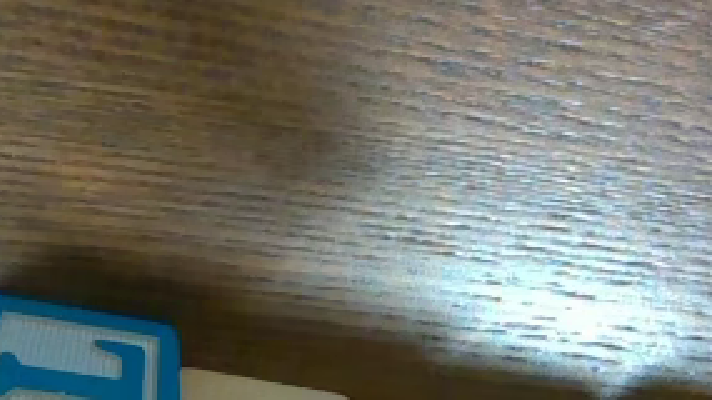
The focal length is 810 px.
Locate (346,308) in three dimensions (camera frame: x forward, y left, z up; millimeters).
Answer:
(125, 2, -17)

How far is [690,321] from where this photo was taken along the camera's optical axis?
0.138 metres

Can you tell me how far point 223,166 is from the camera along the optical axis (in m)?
0.112

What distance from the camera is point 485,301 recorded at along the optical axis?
0.129 meters

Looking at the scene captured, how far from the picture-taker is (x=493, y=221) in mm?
124

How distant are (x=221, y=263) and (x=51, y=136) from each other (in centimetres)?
3.0

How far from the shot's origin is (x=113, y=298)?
116mm

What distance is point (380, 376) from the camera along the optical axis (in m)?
0.131

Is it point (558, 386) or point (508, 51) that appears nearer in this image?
point (508, 51)

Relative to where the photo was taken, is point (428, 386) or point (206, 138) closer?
point (206, 138)

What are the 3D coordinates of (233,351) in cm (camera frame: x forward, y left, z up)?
(12.4, 1.9, -2.3)

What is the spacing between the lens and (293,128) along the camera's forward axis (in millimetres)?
111

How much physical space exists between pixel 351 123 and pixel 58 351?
5.0 centimetres

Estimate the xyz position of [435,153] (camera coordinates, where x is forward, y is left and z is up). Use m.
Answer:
(0.117, -0.011, 0.006)

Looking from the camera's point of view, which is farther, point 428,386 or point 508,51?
point 428,386

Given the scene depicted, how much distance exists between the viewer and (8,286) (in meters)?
0.112

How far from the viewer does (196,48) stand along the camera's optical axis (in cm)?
10.4

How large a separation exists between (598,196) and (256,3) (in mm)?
58

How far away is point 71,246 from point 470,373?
6.7cm
